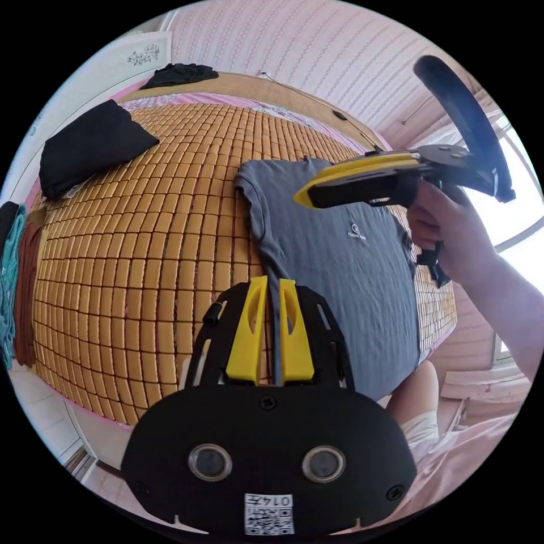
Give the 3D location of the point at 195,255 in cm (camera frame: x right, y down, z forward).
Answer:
(-11.8, -3.2, 21.8)

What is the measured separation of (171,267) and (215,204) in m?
0.132

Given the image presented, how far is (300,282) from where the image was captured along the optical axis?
0.266 meters

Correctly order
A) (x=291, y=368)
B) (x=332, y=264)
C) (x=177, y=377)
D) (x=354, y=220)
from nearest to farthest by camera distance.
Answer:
(x=291, y=368), (x=177, y=377), (x=332, y=264), (x=354, y=220)

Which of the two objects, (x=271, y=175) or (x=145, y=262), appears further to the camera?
(x=271, y=175)

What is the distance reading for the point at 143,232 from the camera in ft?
0.646

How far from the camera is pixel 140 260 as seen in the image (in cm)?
18.6

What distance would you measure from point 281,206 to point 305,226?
0.205ft

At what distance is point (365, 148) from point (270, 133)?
2.414ft

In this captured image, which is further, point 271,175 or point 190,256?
point 271,175

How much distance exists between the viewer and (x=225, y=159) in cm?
28.4

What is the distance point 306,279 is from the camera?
0.893 ft

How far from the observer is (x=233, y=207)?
26.4cm

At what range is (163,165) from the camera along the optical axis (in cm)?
23.2

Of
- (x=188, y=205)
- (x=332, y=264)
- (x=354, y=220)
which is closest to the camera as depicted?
(x=188, y=205)

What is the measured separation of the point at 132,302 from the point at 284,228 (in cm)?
27.8

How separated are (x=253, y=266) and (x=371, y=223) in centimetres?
39.0

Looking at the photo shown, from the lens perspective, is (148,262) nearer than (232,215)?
Yes

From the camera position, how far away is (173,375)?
164 mm

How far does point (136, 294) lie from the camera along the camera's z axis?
0.175 meters

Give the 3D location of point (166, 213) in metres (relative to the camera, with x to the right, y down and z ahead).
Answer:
(-0.180, -0.106, 0.217)

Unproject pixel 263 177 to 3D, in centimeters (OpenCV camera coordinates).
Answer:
(-2.5, -21.2, 30.2)

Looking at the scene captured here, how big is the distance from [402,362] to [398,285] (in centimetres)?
22.1
